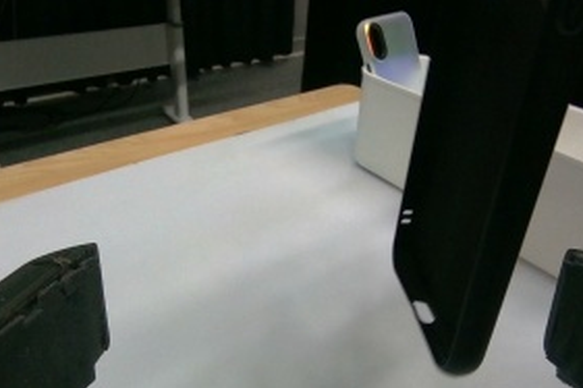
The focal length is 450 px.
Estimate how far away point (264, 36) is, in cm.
249.3
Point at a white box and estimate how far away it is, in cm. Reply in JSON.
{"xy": [389, 100], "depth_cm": 39.3}
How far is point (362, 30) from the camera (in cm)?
39.3
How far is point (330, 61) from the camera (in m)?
1.456
